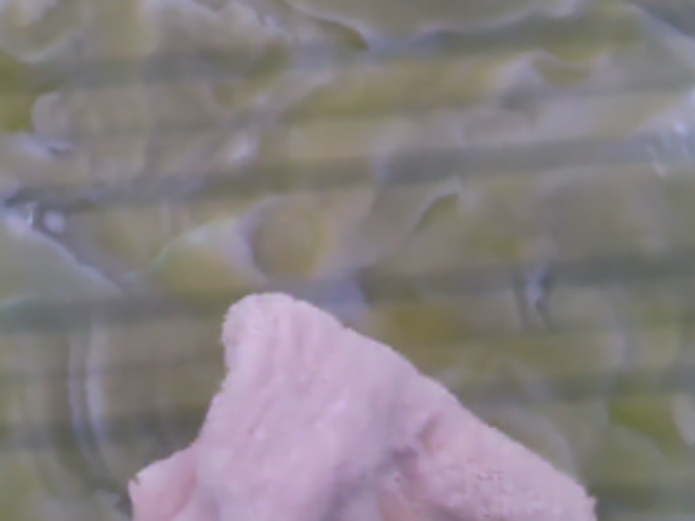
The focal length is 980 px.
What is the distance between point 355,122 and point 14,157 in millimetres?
114

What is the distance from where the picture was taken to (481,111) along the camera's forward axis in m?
0.328

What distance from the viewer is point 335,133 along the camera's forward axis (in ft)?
1.074

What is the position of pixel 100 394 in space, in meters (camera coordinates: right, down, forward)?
(-0.084, 0.046, 0.333)

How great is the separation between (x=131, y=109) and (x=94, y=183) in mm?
28

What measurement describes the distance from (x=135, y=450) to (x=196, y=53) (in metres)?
0.136

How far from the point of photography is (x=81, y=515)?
33.6cm

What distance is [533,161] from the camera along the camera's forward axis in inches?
12.97

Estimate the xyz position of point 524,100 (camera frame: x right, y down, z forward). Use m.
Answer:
(0.059, -0.053, 0.328)

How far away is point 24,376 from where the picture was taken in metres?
0.332

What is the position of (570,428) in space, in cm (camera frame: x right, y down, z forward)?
(7.6, 5.8, 33.7)

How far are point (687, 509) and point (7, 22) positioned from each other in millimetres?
281

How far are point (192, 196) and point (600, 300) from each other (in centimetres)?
14.2

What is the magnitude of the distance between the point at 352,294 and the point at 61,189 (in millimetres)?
104

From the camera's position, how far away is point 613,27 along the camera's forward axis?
0.326 m

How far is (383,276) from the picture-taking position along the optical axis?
33.1cm

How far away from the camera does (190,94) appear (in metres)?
0.325

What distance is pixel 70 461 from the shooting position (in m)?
0.334
